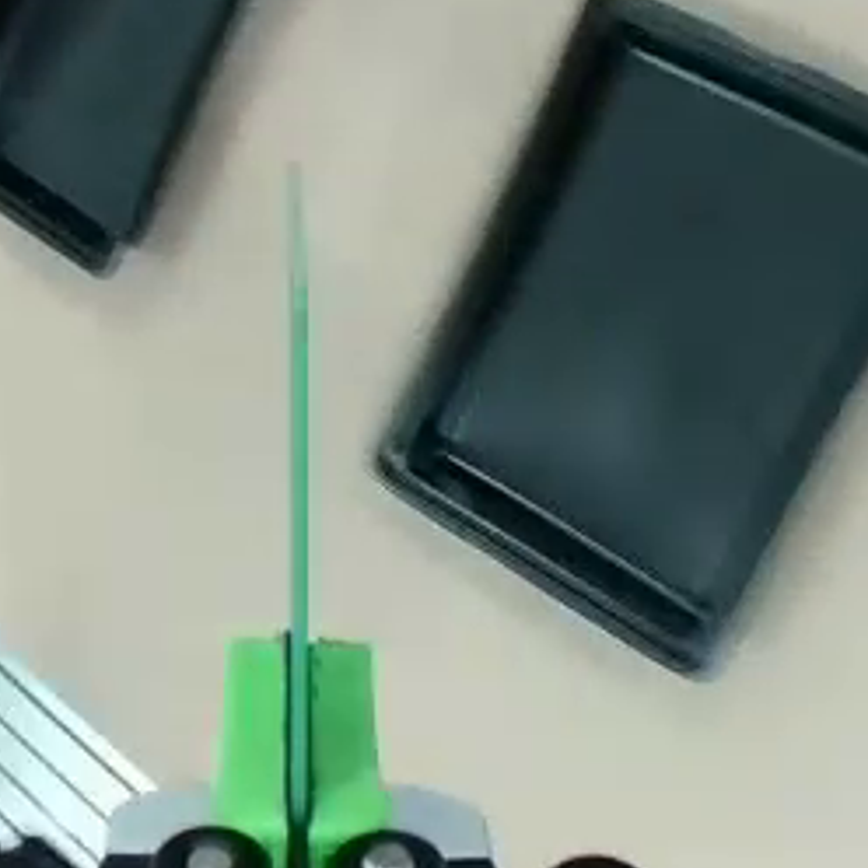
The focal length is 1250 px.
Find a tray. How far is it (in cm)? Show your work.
Position in the image: (719, 222)
Opposite edges: (542, 585), (790, 63)
Size in pixels = √((790 - 542)² + (585 - 63)²) = 578 px
Actual size ≈ 19.0 cm
Depth = focal length · actual size / size in pixels = 1250 · 19.0 / 578 = 41.1 cm
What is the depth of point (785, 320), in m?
0.394
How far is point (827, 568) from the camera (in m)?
0.387
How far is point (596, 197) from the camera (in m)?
0.426
